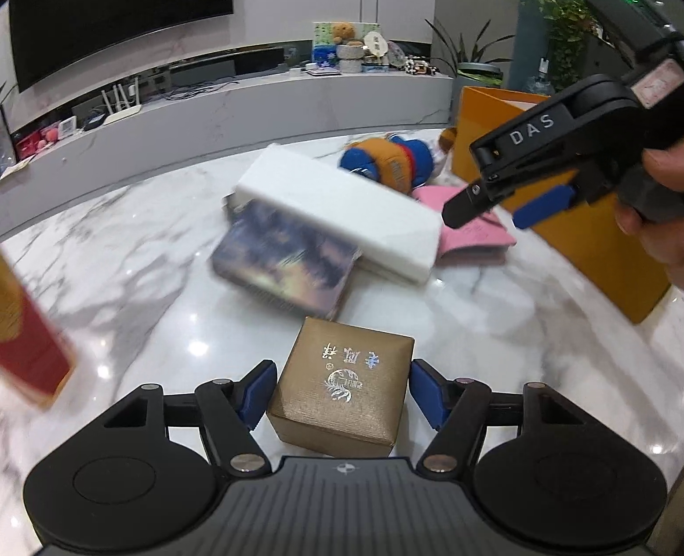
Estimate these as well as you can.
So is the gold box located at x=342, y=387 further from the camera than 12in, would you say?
no
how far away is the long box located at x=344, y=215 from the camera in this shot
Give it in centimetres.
22.6
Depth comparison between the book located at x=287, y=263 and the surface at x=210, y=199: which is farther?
surface at x=210, y=199
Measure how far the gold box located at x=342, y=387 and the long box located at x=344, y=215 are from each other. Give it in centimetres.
13.2
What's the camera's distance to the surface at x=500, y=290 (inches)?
9.5
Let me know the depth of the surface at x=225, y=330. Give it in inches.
8.4
